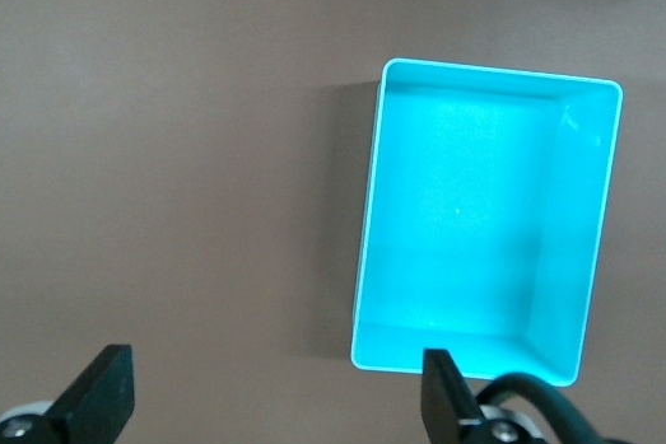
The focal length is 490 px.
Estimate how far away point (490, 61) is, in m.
0.579
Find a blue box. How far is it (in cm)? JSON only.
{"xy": [493, 158], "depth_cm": 58.9}
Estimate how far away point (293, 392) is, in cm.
61.8
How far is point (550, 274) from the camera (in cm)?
57.8
